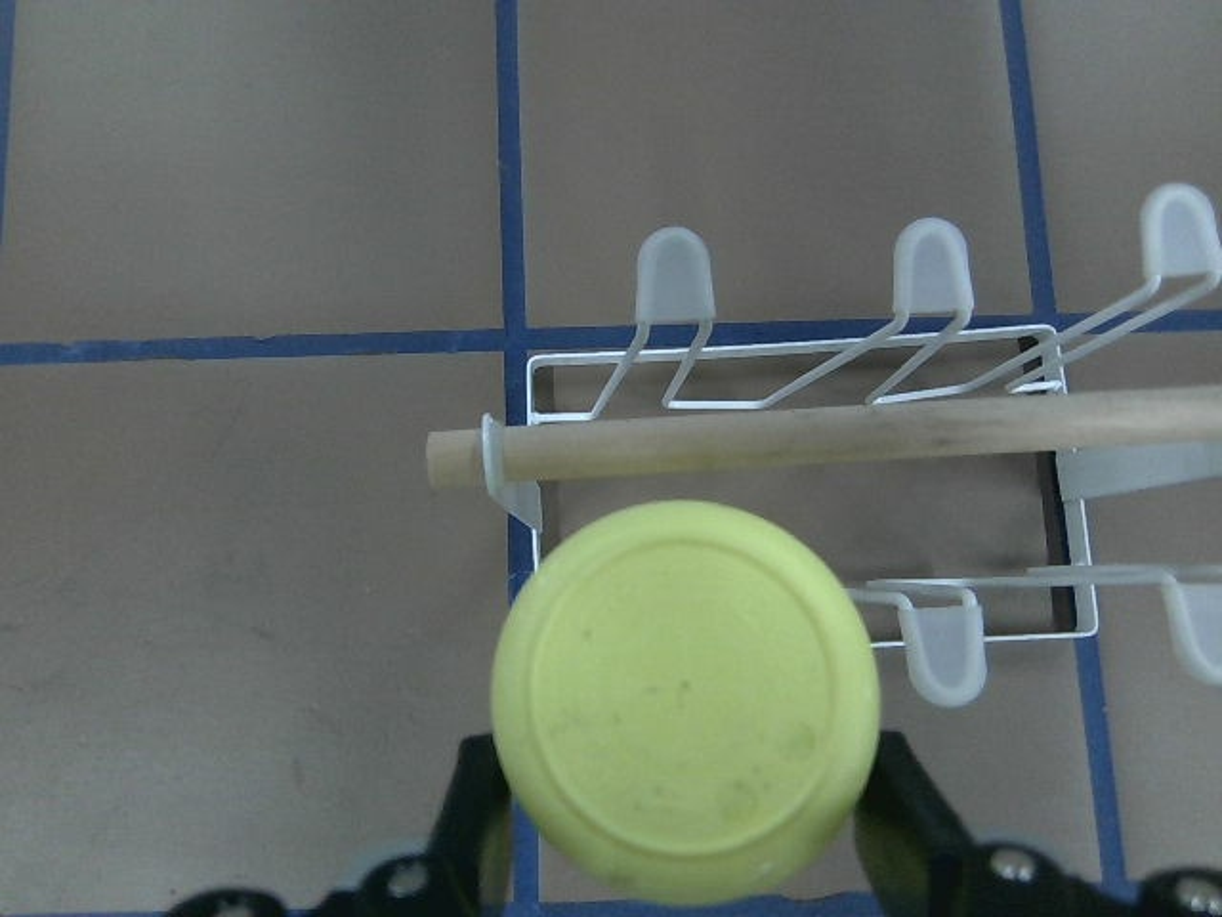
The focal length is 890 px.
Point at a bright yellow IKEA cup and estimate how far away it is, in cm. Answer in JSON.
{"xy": [684, 679], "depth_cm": 13.3}
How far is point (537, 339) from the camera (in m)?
0.391
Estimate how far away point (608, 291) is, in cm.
39.5
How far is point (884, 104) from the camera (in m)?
0.408
